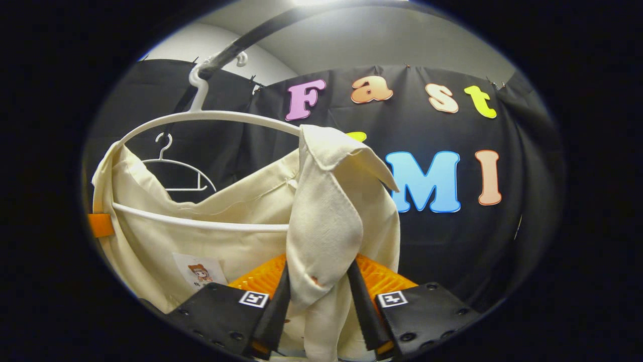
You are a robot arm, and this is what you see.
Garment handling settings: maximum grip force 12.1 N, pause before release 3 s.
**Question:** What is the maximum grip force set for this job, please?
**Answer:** 12.1 N

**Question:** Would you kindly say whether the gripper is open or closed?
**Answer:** The gripper appears to be closed on the cream fabric.

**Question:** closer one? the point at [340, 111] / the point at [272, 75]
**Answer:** The point at [340, 111].

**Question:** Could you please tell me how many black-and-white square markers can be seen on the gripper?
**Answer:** There are two black-and-white square markers on the gripper.

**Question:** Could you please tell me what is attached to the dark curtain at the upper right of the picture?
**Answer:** Colourful cut-out letters

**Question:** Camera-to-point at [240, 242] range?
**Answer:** 4.9 inches.

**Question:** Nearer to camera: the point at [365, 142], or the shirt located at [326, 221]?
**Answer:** The shirt located at [326, 221].

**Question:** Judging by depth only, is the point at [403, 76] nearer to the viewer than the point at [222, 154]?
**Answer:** Yep.

